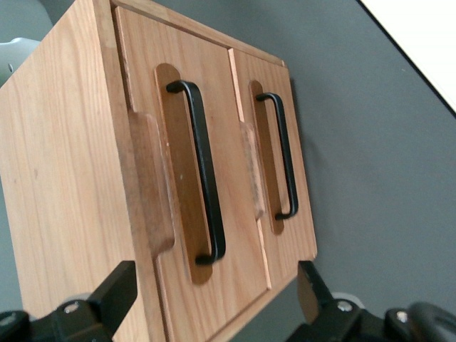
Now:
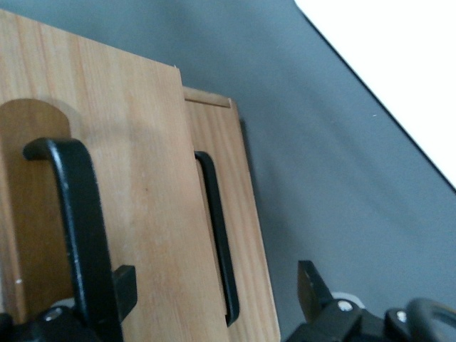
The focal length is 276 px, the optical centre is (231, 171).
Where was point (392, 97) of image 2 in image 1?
[418, 55]
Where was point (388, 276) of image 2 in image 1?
[406, 195]
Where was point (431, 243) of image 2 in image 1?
[441, 166]
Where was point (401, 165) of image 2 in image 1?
[422, 108]
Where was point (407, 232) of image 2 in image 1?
[423, 160]
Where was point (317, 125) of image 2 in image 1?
[355, 80]
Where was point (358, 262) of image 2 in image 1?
[383, 186]
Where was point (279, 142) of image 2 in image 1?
[323, 95]
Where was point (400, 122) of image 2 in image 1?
[423, 74]
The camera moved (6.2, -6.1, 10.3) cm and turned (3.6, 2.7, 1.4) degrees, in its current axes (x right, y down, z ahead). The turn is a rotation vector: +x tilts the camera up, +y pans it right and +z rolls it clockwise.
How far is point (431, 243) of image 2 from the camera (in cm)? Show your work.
Match in image 1: (441, 166)
Lens distortion: small
Corrected for the turn = (441, 166) rotated by (-3.6, -2.7, -1.4) degrees = (421, 178)
Shift in y = 178 - 243 = -65 px
Pixels from centre = 178 - 171 = 7 px
Depth = (focal length × move down - pixels from centre × move ahead) / shift = (276 × (-6.1) - 7 × 10.3) / (-65) = (-1683.6 - 72.1) / (-65) = -1755.7 / (-65) = 27.0 cm
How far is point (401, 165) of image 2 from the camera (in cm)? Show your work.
Match in image 1: (422, 108)
Lens distortion: small
Corrected for the turn = (422, 108) rotated by (-3.6, -2.7, -1.4) degrees = (400, 123)
Shift in y = 123 - 165 = -42 px
Pixels from centre = 123 - 171 = -48 px
Depth = (focal length × move down - pixels from centre × move ahead) / shift = (276 × (-6.1) - (-48) × 10.3) / (-42) = (-1683.6 - (-494.4)) / (-42) = -1189.2 / (-42) = 28.3 cm
